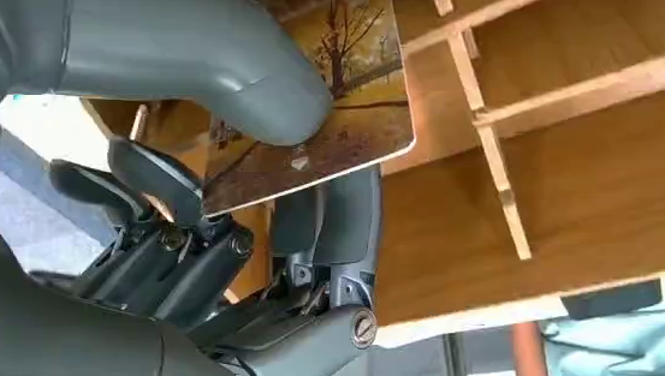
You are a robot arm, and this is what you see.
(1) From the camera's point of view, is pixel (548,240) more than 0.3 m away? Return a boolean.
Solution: False
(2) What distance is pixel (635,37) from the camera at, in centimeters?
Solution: Approximately 13.4 cm
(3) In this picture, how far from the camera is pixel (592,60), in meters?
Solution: Approximately 0.137 m
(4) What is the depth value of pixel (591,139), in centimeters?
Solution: Approximately 18.7 cm
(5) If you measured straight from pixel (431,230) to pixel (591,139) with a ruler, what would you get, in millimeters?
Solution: Approximately 65 mm
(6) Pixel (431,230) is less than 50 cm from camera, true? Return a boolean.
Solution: True
